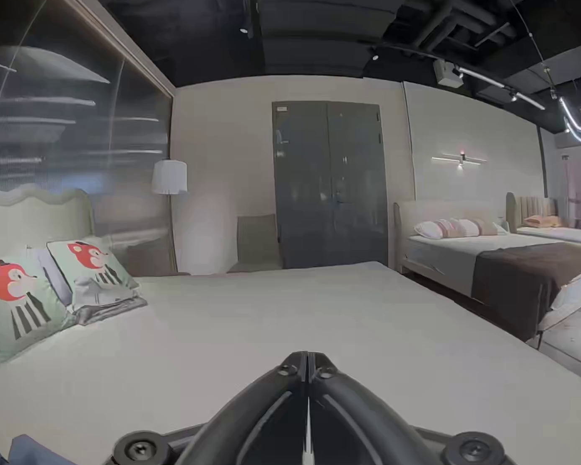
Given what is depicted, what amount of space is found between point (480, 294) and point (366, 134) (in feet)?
7.794

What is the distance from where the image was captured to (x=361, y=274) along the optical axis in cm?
115.4

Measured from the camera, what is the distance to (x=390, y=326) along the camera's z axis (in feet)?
1.932

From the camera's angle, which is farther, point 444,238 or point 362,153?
point 362,153

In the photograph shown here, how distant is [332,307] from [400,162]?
281.3 cm

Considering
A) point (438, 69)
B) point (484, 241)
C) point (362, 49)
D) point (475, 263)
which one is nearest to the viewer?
point (475, 263)

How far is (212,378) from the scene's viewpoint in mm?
417

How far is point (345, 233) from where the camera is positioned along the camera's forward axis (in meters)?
2.972

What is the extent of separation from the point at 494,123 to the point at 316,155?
3.359m

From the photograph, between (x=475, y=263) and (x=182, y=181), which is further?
(x=182, y=181)

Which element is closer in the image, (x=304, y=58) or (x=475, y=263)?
(x=475, y=263)

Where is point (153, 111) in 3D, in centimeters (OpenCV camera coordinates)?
(-165.6, -145.7, 234.8)

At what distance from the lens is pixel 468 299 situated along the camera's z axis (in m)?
1.498

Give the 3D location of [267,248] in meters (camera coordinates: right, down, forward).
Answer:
(-0.207, 0.145, 2.136)

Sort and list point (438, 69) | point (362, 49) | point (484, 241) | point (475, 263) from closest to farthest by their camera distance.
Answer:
point (475, 263) → point (484, 241) → point (362, 49) → point (438, 69)

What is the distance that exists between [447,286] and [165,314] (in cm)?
215.6

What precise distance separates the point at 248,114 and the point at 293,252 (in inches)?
73.55

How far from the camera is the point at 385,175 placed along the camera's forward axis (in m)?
2.929

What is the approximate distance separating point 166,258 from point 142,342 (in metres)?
2.318

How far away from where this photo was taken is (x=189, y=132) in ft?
9.241

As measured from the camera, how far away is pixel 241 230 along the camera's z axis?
217.3cm

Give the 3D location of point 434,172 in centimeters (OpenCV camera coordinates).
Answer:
(201.1, -89.6, 290.3)

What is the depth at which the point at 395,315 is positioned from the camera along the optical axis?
654 millimetres
